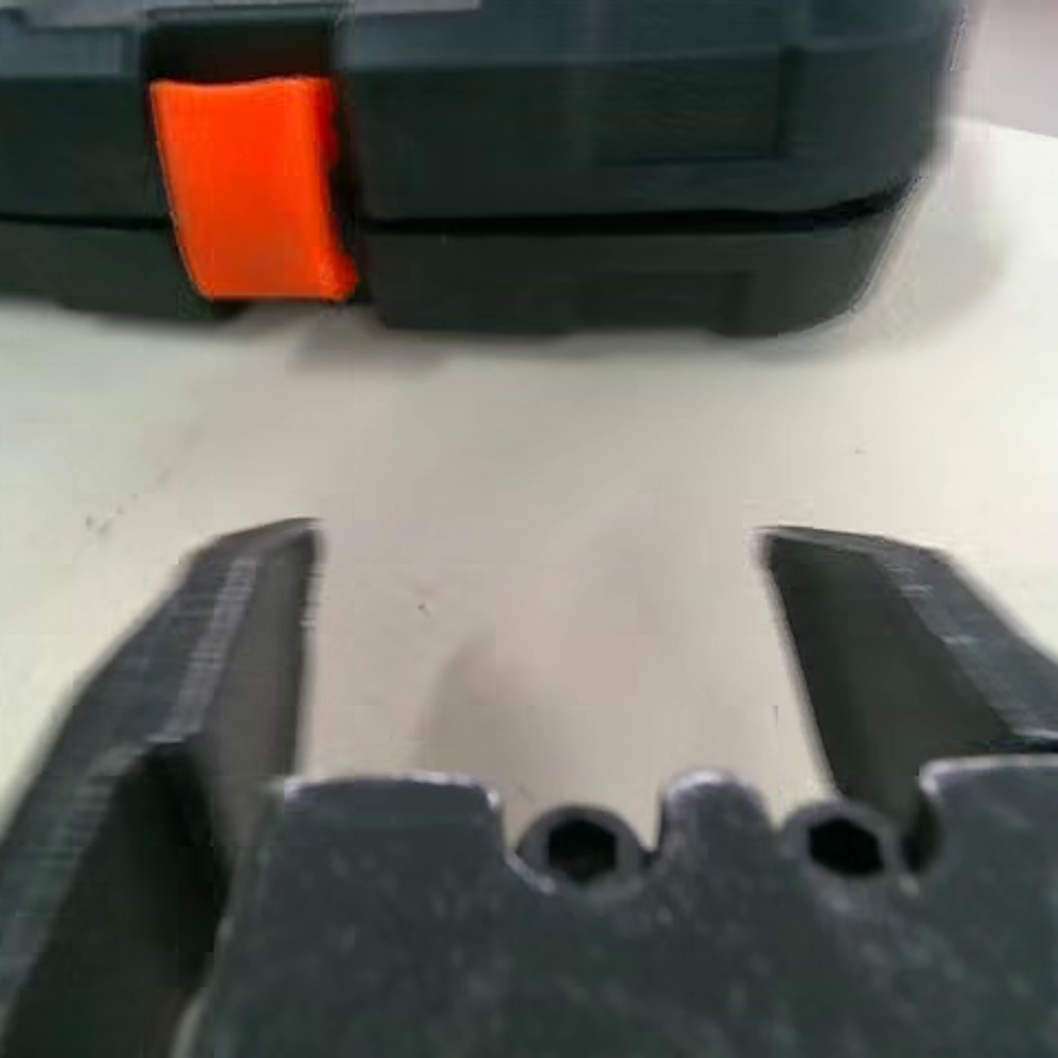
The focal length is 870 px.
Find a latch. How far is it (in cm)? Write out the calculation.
Position in the image: (245, 188)
Opposite edges: (240, 83), (267, 299)
Apparent span = √((267 - 240)² + (299 - 83)²) = 218 px
Physical span ≈ 3.6 cm
Depth = focal length × physical span / apparent span = 870 × 3.6 / 218 = 14.4 cm
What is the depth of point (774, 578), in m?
0.10
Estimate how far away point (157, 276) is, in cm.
16.6
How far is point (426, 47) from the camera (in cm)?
12.9
